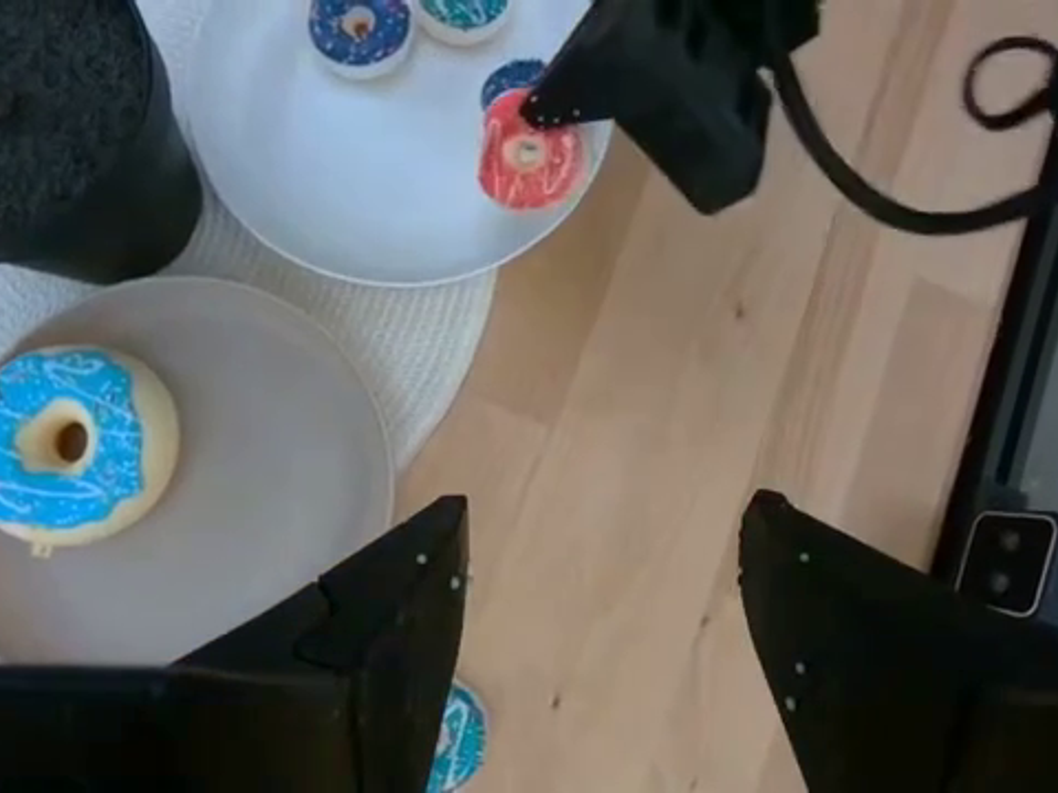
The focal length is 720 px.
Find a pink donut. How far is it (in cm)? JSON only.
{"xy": [532, 157], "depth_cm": 28.5}
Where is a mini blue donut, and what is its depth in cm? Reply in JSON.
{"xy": [65, 454], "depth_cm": 30.0}
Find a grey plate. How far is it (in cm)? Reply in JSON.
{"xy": [276, 503], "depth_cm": 31.7}
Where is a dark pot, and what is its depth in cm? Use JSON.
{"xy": [104, 239], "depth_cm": 27.9}
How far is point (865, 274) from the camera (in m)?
0.354
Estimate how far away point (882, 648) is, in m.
0.066
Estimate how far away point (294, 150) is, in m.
0.341
